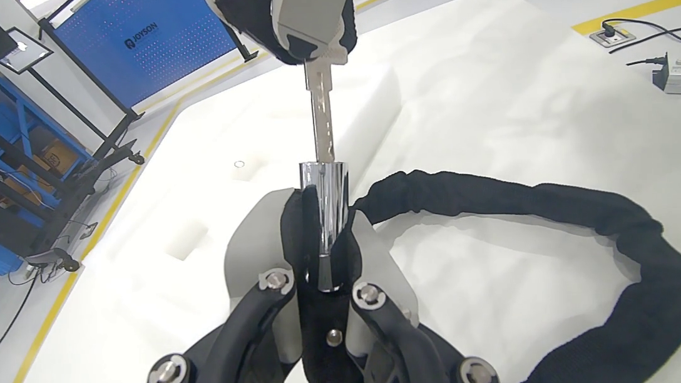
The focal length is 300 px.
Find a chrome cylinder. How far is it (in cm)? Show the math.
Position in the image: (323, 182)
Edges: (324, 163), (324, 291)
Span in pixels = 291 - 163 = 128 px
True span ~ 4.8 cm
Distance from the camera = focal length * true span / span in pixels = 300 * 4.8 / 128 = 11.2 cm
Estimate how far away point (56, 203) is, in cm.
207.8
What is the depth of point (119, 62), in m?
2.830
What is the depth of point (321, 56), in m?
0.104
